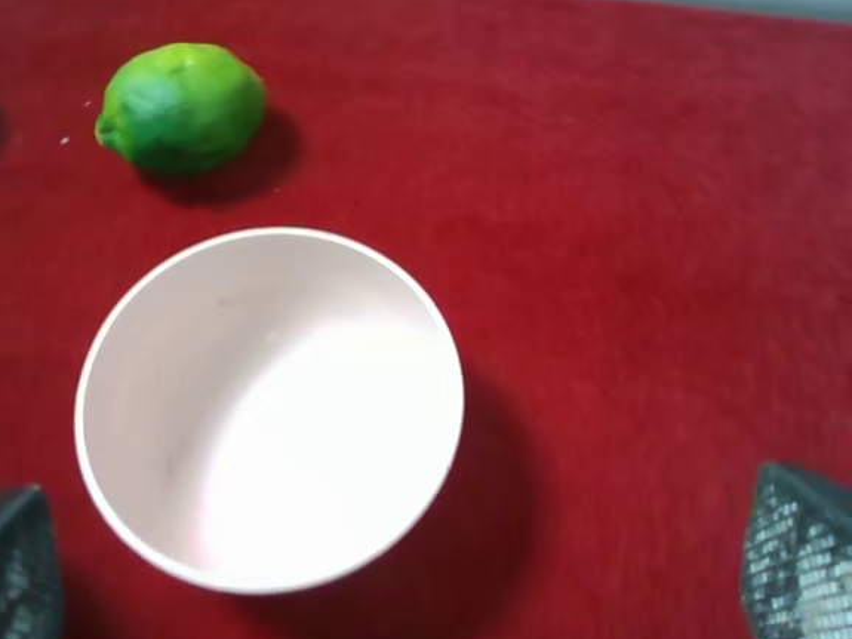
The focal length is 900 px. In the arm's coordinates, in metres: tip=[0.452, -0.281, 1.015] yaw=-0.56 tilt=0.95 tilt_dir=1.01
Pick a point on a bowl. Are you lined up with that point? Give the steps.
Bowl: at (140, 334)
Where the gripper would land, going straight down: below the picture
Error right in the picture ~ -0.095 m
Error up in the picture ~ 0.152 m
Picture right, in the arm's axes = (cos(yaw), sin(yaw)) = (cos(-0.56), sin(-0.56)) = (0.847, -0.531)
Picture up, in the arm's axes = (-sin(yaw), cos(yaw)) = (0.531, 0.847)
Move = error right * picture right + error up * picture up = -0.095 * (0.847, -0.531) + 0.152 * (0.531, 0.847) = (0.000, 0.179) m
New position = tip + move = (0.452, -0.281) + (0.000, 0.179) = (0.452, -0.102) m
Distance to move = sqrt(0.000**2 + 0.179**2) = 0.179 m
Lined up (within 0.02 m)? 0.179 >= 0.02, so no
